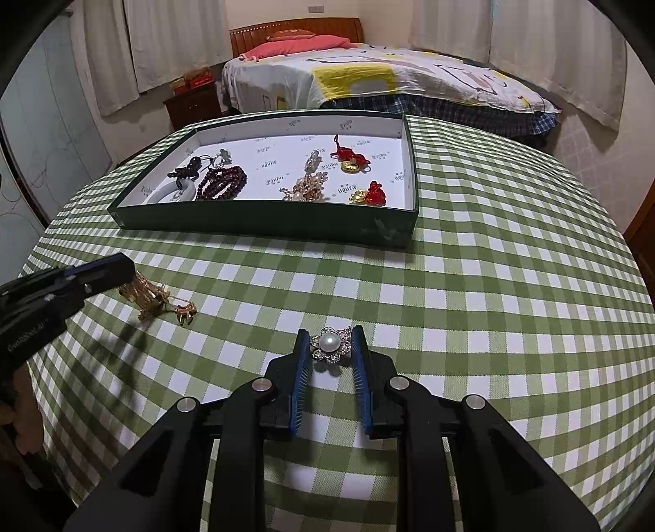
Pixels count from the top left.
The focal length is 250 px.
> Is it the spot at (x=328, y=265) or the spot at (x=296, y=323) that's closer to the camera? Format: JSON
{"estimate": "spot at (x=296, y=323)"}
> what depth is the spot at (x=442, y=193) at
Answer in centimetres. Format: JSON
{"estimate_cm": 22}
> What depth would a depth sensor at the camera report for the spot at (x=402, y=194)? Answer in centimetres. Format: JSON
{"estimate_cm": 21}
